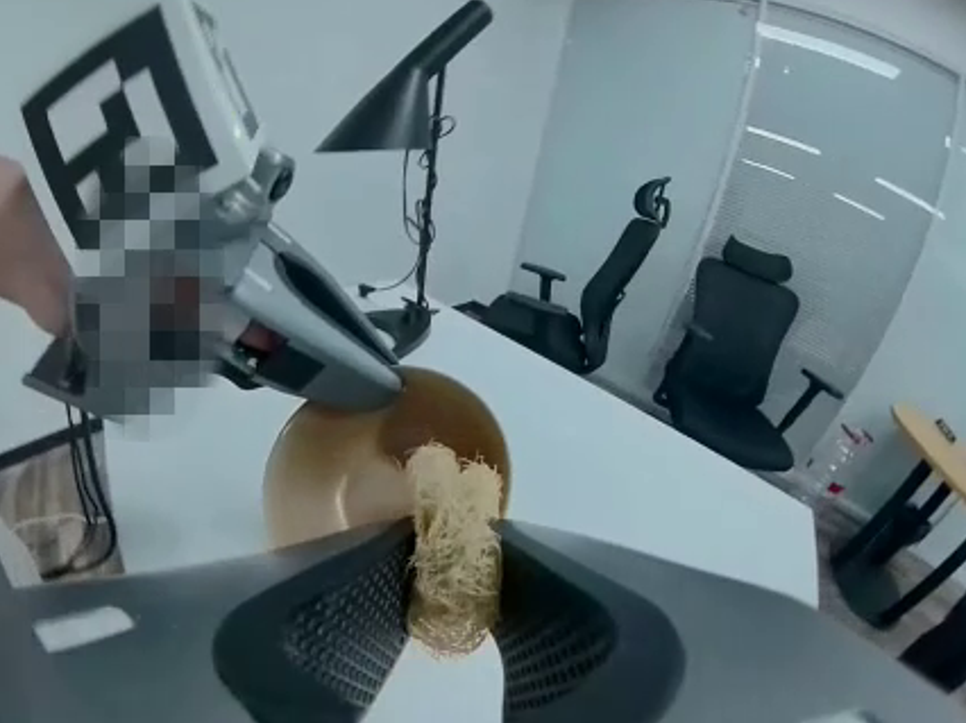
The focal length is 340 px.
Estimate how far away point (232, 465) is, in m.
0.286
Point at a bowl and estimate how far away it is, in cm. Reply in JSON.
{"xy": [334, 468], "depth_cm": 17.7}
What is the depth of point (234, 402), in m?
0.359
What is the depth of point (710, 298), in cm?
130.9
